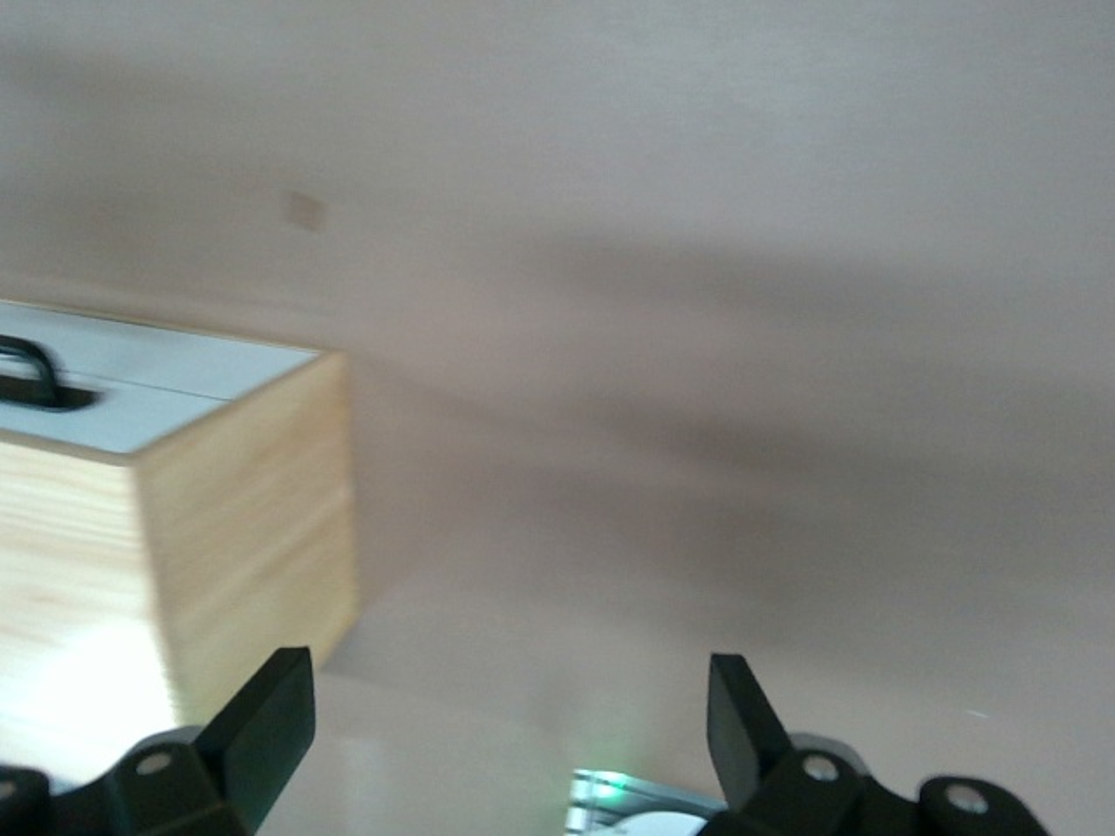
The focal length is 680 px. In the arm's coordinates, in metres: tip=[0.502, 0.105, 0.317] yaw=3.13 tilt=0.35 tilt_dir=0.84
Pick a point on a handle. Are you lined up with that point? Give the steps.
Handle: pixel (44, 387)
Where the gripper would land: (650, 339)
Offset right in the image ≈ -0.329 m
Offset up in the image ≈ -0.004 m
Image right, in the arm's axes = (cos(yaw), sin(yaw)) = (cos(3.13), sin(3.13)) = (-1.000, 0.012)
Image up, in the arm's axes = (-sin(yaw), cos(yaw)) = (-0.012, -1.000)
Move = offset right · image right + offset up · image up = -0.329 · (-1.000, 0.012) + (-0.004) · (-0.012, -1.000) = (0.329, 0.000) m
Goal = tip + move = (0.502, 0.105) + (0.329, 0.000) = (0.831, 0.105) m
Length of the move = √(0.329² + 0.000²) = 0.329 m
Lined up (within 0.02 m)? 0.329 ≥ 0.02, so no
